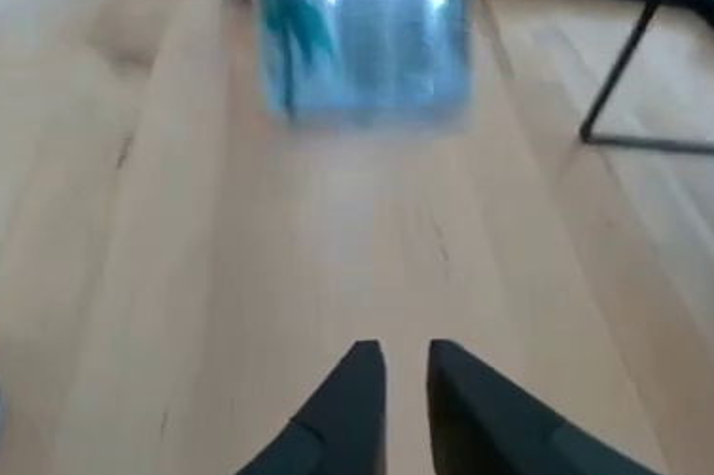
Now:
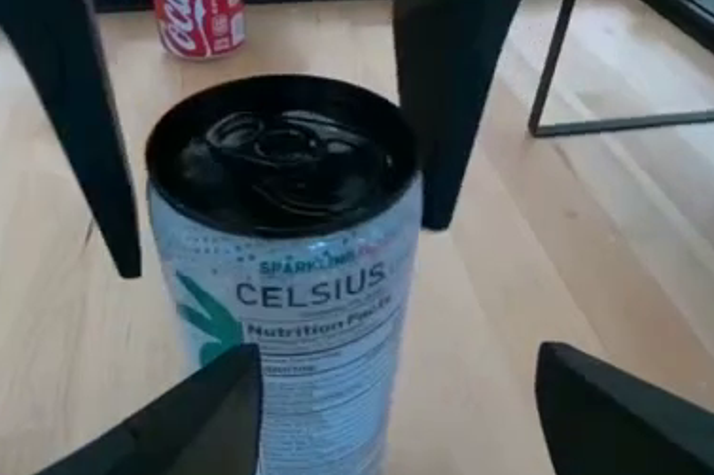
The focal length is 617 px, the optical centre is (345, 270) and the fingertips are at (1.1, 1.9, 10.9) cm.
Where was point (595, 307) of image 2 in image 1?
[620, 322]
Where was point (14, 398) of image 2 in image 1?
[28, 300]
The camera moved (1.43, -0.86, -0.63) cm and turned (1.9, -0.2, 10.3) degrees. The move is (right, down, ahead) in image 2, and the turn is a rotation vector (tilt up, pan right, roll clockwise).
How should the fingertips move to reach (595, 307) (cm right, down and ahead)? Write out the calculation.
In image 1: (620, 322)
Lens distortion: small
With the camera's turn undone = (620, 322) rotated by (-1.9, 0.2, -10.3) degrees = (630, 292)
Disparity in x = 630 - 595 = 35 px
Pixels from centre = 630 - 345 = 285 px
Depth = (focal length * move right - pixels from centre * move ahead) / disparity = (617 * 1.43 - 285 * (-0.63)) / 35 = (882.31 - (-179.55)) / 35 = 1061.86 / 35 = 30.3 cm
Right of the camera = (x - centre x) * depth / focal length = (595 - 345) * 30.3 / 617 = 12.3 cm
Down from the camera = (y - centre y) * depth / focal length = (307 - 270) * 30.3 / 617 = 1.8 cm
Offset = (right, down, depth) - fingertips = (12.3, 1.8, 30.3) - (1.1, 1.9, 10.9) = (11.2, -0.1, 19.4) cm
If I closed now, would that point be between the fingertips? no
